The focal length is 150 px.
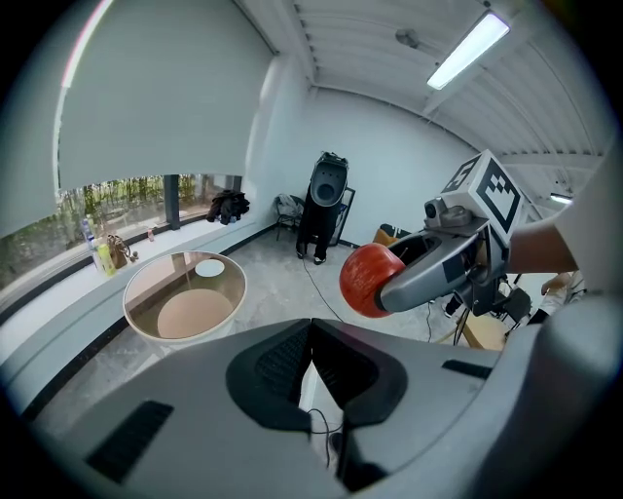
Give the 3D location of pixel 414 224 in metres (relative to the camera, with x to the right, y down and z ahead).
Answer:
(2.104, -0.498, 2.629)

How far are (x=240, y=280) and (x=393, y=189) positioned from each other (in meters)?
2.93

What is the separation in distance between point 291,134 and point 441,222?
9.550ft

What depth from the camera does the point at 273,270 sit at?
1702 millimetres

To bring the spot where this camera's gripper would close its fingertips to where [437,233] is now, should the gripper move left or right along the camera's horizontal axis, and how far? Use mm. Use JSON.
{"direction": "right", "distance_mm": 134}

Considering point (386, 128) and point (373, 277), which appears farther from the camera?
point (386, 128)

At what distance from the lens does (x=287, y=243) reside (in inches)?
97.57

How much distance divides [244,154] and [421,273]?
2.19m

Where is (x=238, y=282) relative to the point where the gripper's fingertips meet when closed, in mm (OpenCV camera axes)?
(-397, 123, 617)

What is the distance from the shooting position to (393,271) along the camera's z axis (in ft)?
0.37

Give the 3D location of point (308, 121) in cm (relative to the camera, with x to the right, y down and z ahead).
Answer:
(-5.6, -240.5, 225.9)

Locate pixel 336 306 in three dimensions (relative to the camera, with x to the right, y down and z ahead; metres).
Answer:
(0.256, 0.585, 1.425)

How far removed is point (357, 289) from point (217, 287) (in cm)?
83.8

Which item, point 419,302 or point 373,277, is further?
point 373,277

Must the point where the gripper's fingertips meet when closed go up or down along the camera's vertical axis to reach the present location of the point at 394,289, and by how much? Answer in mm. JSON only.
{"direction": "up", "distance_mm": 24}

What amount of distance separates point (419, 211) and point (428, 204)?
3.20 metres

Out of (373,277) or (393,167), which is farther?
(393,167)

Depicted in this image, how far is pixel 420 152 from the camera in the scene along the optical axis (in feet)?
6.99

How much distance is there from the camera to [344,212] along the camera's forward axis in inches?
104.17

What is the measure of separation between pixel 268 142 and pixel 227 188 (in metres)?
0.83

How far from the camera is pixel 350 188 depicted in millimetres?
2453

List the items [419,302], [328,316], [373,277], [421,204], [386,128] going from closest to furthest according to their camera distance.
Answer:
[419,302] → [373,277] → [328,316] → [386,128] → [421,204]

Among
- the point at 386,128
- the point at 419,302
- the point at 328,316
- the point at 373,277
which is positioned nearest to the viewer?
the point at 419,302

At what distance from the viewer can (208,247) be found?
132.3cm

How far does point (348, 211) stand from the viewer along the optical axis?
265.1 centimetres

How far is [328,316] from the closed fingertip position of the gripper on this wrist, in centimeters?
132.5

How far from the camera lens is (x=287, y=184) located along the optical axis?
2.73 m
